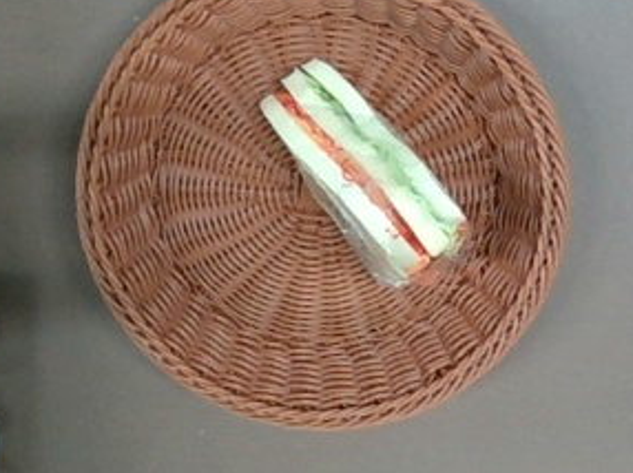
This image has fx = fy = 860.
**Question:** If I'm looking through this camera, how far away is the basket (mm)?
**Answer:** 563

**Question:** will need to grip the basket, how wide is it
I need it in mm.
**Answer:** 292

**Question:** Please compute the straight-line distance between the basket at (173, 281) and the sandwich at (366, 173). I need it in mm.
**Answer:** 172

